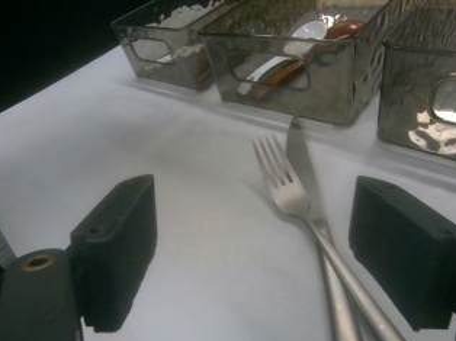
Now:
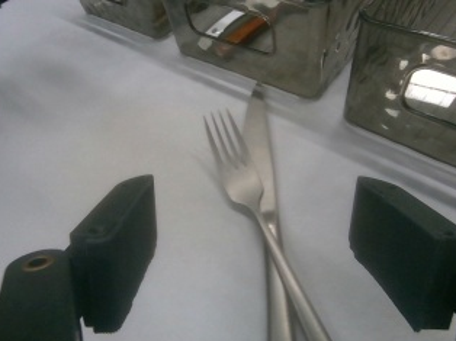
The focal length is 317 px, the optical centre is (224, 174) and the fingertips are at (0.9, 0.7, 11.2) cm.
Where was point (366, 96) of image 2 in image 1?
[397, 115]
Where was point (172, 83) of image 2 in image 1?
[216, 123]
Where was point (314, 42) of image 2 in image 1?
[344, 76]
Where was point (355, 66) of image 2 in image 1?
[383, 91]
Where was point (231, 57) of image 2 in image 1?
[269, 97]
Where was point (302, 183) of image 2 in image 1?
[346, 194]
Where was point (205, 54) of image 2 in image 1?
[245, 98]
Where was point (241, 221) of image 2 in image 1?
[293, 230]
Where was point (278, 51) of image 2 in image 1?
[312, 87]
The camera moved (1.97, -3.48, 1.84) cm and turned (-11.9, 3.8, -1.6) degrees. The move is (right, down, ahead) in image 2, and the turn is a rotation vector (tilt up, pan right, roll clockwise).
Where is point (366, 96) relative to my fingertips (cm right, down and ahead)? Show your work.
Same point in image 1: (397, 115)
Lens distortion: small
Corrected for the turn = (397, 115) rotated by (11.9, -3.8, 1.6) degrees = (383, 51)
Parallax in y = 51 - 96 = -45 px
Pixels from centre = 51 - 174 = -123 px
Depth = (focal length × move down - pixels from centre × move ahead) / parallax = (317 × (-3.48) - (-123) × 1.84) / (-45) = (-1103.16 - (-226.32)) / (-45) = -876.84 / (-45) = 19.5 cm
Right of the camera = (x - centre x) × depth / focal length = (366 - 224) × 19.5 / 317 = 8.7 cm
Down from the camera = (y - centre y) × depth / focal length = (96 - 174) × 19.5 / 317 = -4.8 cm
From the fingertips = (right, down, depth) - fingertips = (8.7, -4.8, 19.5) - (0.9, 0.7, 11.2) = (7.8, -5.5, 8.3) cm
Between the fingers? no
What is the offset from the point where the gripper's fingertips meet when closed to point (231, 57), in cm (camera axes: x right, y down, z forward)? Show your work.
Same point in image 1: (269, 97)
Lens distortion: small
Corrected for the turn = (269, 97) rotated by (11.9, -3.8, 1.6) degrees = (253, 24)
Parallax in y = 24 - 57 = -33 px
Pixels from centre = 24 - 174 = -150 px
Depth = (focal length × move down - pixels from centre × move ahead) / parallax = (317 × (-3.48) - (-150) × 1.84) / (-33) = (-1103.16 - (-276)) / (-33) = -827.16 / (-33) = 25.1 cm
Right of the camera = (x - centre x) × depth / focal length = (231 - 224) × 25.1 / 317 = 0.6 cm
Down from the camera = (y - centre y) × depth / focal length = (57 - 174) × 25.1 / 317 = -9.3 cm
From the fingertips = (right, down, depth) - fingertips = (0.6, -9.3, 25.1) - (0.9, 0.7, 11.2) = (-0.3, -10.0, 13.9) cm
Between the fingers? no
